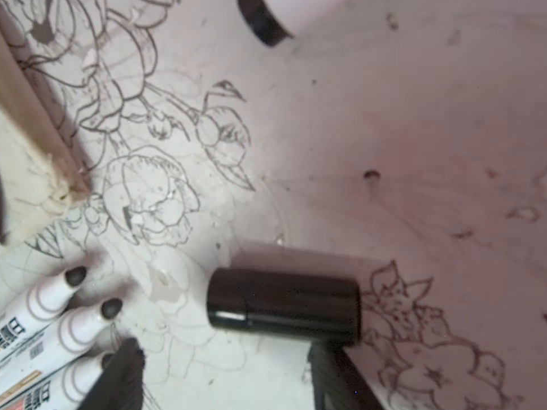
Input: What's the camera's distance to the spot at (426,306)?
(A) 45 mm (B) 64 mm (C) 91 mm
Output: C
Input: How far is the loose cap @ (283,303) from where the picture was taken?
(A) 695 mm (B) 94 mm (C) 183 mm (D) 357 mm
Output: B
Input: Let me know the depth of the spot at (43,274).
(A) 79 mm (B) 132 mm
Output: B
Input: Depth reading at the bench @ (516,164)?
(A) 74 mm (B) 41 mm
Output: A
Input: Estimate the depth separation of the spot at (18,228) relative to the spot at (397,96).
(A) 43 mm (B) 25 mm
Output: A
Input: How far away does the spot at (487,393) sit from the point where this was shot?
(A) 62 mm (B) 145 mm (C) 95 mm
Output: C
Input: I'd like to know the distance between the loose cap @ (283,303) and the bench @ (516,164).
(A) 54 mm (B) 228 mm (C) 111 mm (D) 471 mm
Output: A
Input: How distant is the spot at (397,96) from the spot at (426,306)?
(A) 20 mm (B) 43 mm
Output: B
